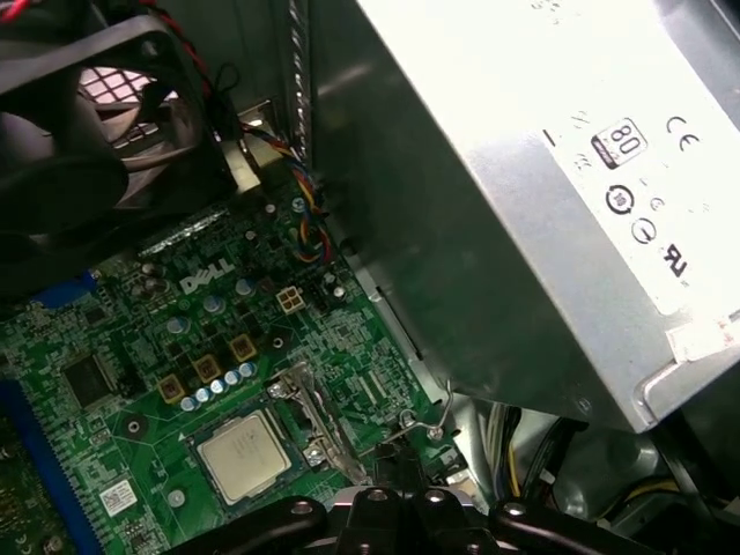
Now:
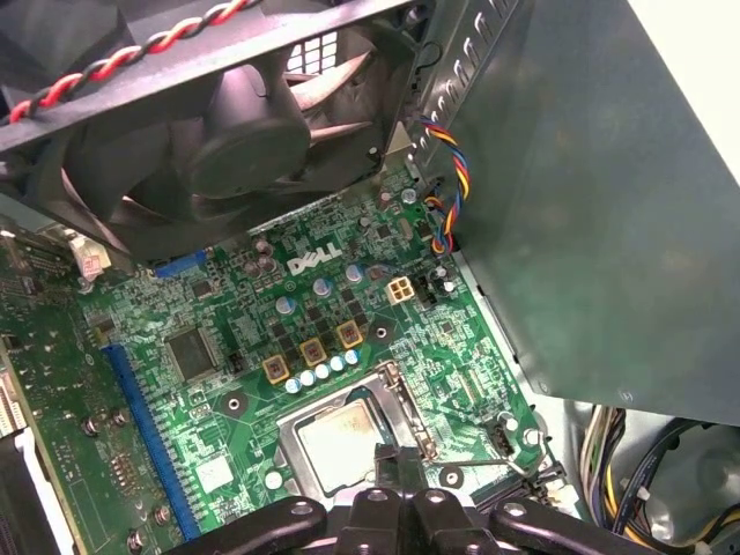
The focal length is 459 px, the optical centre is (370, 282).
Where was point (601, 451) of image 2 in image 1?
[500, 439]
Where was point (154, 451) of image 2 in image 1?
[51, 482]
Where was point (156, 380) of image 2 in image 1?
[54, 411]
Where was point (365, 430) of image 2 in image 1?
[265, 441]
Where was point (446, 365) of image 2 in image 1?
[346, 369]
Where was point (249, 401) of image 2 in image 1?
[149, 422]
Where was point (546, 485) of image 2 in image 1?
[447, 478]
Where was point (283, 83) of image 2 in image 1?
[82, 119]
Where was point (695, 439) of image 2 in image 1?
hidden
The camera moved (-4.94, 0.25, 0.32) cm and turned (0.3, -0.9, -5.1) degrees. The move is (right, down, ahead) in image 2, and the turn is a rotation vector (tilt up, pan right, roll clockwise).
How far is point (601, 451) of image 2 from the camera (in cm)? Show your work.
In image 1: (500, 439)
Lens distortion: small
Corrected for the turn = (500, 439) rotated by (-0.3, 0.9, 5.1) degrees = (493, 454)
Disparity in x = 493 − 601 = -108 px
Pixels from centre = 493 − 370 = 123 px
Depth = (focal length × move right − pixels from centre × move ahead) / disparity = (459 × (-4.94) − 123 × 0.32) / (-108) = (-2267.46 − 39.36) / (-108) = -2306.82 / (-108) = 21.4 cm
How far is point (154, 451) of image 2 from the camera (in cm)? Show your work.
In image 1: (51, 482)
Lens distortion: small
Corrected for the turn = (51, 482) rotated by (-0.3, 0.9, 5.1) degrees = (45, 454)
Disparity in x = 45 − 154 = -109 px
Pixels from centre = 45 − 370 = -325 px
Depth = (focal length × move right − pixels from centre × move ahead) / disparity = (459 × (-4.94) − (-325) × 0.32) / (-109) = (-2267.46 − (-104)) / (-109) = -2163.46 / (-109) = 19.8 cm
